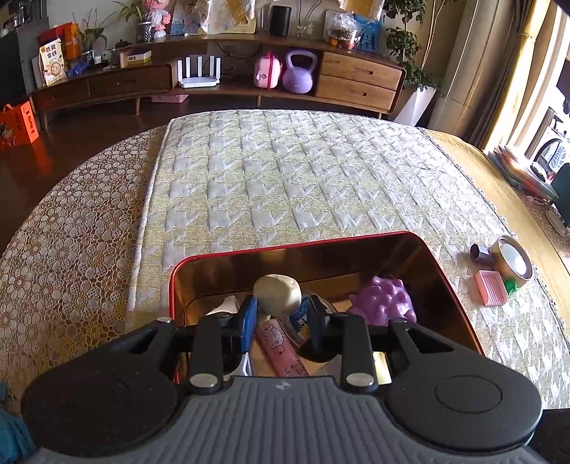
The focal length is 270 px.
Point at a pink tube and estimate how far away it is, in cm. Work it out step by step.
Pixel: (280, 348)
Edges: (268, 359), (292, 345)
Apparent size = √((292 - 268)² + (359 - 345)²) = 28 px
True size ≈ 1.8 cm
Depth = focal length × true size / apparent size = 270 × 1.8 / 28 = 17.4 cm
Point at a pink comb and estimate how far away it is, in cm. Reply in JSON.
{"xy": [490, 287], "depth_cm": 23.7}
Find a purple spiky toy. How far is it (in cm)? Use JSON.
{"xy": [385, 303], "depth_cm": 15.9}
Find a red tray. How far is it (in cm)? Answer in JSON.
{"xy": [356, 238], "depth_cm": 17.9}
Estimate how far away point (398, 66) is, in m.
1.26
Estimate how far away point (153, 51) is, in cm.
117.5
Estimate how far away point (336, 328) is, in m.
0.10
